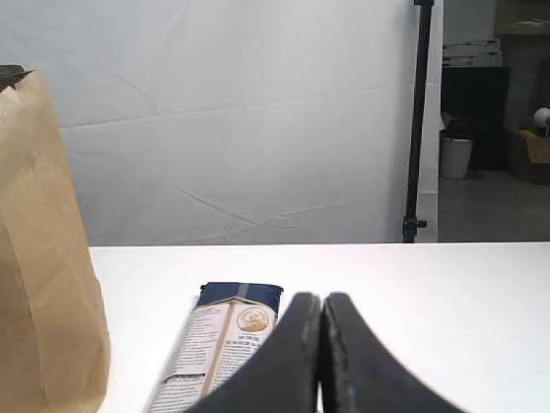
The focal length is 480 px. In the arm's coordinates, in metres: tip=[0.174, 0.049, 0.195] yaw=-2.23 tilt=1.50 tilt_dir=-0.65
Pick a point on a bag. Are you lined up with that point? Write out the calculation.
Bag: at (44, 267)
Spot straight below the gripper: below the image
Error right in the image ≈ -0.183 m
Error up in the image ≈ 0.194 m
Image right, in the arm's axes = (cos(yaw), sin(yaw)) = (cos(-2.23), sin(-2.23)) = (-0.612, -0.790)
Image up, in the arm's axes = (-sin(yaw), cos(yaw)) = (0.790, -0.612)
Move = error right × image right + error up × image up = -0.183 × (-0.612, -0.790) + 0.194 × (0.790, -0.612) = (0.265, 0.026) m
New position = tip + move = (0.174, 0.049) + (0.265, 0.026) = (0.439, 0.075) m
Length of the move = √(0.265² + 0.026²) = 0.266 m
Lined up (within 0.02 m)? 0.266 ≥ 0.02, so no
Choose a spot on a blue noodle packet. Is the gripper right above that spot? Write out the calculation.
Blue noodle packet: at (213, 345)
Spot straight below the gripper: below the image
Error right in the image ≈ -0.101 m
Error up in the image ≈ 0.289 m
Image right, in the arm's axes = (cos(yaw), sin(yaw)) = (cos(-2.23), sin(-2.23)) = (-0.612, -0.790)
Image up, in the arm's axes = (-sin(yaw), cos(yaw)) = (0.790, -0.612)
Move = error right × image right + error up × image up = -0.101 × (-0.612, -0.790) + 0.289 × (0.790, -0.612) = (0.290, -0.097) m
New position = tip + move = (0.174, 0.049) + (0.290, -0.097) = (0.464, -0.048) m
Length of the move = √(0.290² + (-0.097)²) = 0.306 m
Lined up (within 0.02 m)? 0.306 ≥ 0.02, so no
